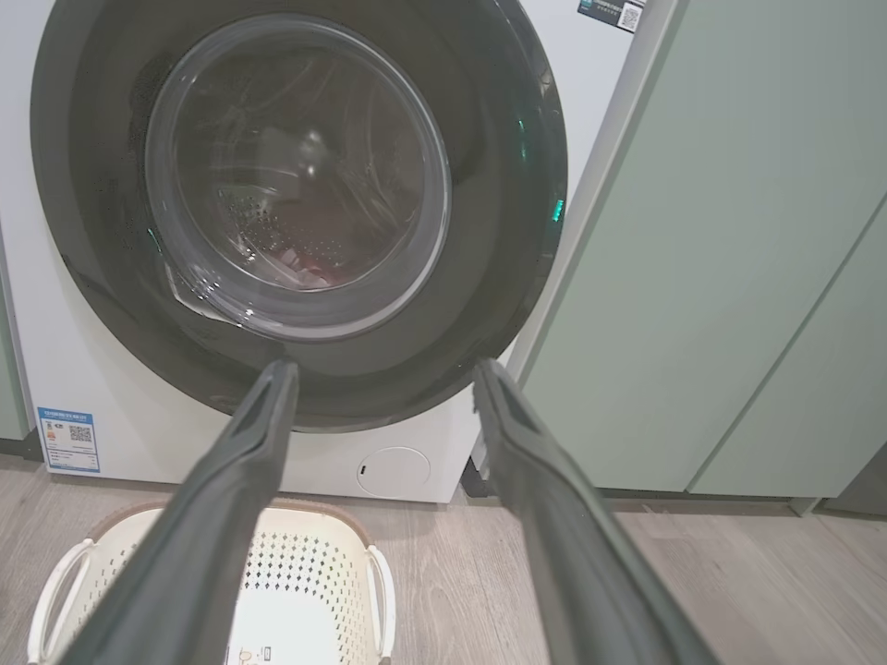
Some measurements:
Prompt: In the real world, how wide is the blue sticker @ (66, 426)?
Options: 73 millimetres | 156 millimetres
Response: 73 millimetres

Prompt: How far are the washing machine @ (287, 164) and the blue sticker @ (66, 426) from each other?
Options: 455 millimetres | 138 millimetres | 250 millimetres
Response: 455 millimetres

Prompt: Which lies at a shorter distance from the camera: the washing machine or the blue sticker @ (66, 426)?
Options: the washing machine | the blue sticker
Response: the washing machine

